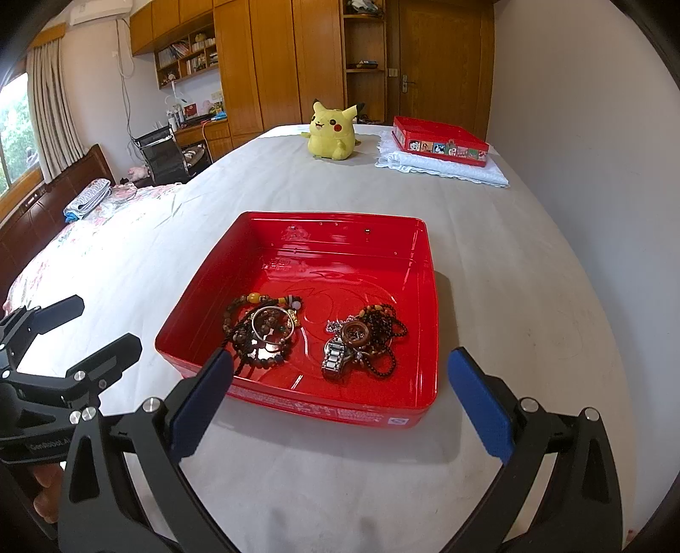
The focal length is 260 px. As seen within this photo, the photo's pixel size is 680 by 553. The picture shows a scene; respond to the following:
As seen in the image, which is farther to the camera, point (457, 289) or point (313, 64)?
point (313, 64)

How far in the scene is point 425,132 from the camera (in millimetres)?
597

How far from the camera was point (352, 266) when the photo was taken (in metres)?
0.348

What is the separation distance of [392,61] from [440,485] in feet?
8.798

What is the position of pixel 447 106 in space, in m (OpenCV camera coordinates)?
(1.028, -1.662, 1.960)

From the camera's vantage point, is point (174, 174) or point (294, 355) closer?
point (294, 355)

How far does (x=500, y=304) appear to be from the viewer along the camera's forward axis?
0.948 feet

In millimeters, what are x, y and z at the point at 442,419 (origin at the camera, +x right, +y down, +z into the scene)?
(92, 128, 200)

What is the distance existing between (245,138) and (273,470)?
8.156ft

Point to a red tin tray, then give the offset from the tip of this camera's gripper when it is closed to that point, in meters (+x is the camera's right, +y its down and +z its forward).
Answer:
(340, 226), offset (-0.002, -0.105, 0.204)

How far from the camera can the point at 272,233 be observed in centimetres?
35.7

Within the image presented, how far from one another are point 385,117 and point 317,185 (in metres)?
1.973

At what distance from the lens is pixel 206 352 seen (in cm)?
26.0

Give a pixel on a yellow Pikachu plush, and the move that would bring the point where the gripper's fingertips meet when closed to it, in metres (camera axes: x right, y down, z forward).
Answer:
(334, 130), offset (-0.018, -0.402, 0.440)

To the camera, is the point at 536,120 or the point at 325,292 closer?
the point at 325,292

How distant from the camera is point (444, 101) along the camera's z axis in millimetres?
1930

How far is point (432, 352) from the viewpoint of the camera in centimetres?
19.9

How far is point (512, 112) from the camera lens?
1.377m

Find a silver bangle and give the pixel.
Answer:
[266,330]

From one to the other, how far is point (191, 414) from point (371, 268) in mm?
297
